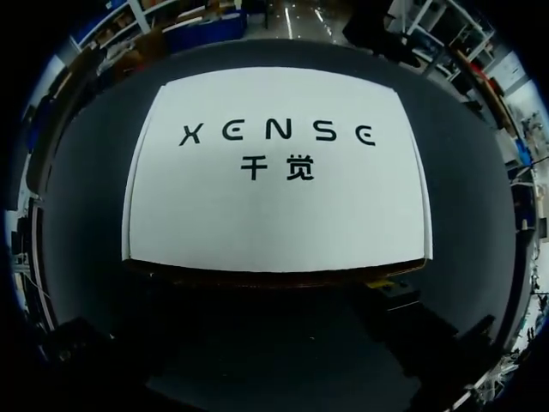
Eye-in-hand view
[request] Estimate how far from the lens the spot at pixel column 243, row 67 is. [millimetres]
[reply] Approximately 158 mm.
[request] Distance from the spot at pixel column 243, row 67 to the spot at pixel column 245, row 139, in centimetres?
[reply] Roughly 14.5 cm.
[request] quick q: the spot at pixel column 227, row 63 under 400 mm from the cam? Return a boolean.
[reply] True
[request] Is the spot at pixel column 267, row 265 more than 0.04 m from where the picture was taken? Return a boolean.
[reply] True
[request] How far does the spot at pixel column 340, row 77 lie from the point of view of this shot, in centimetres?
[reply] 11.7 cm from the camera.
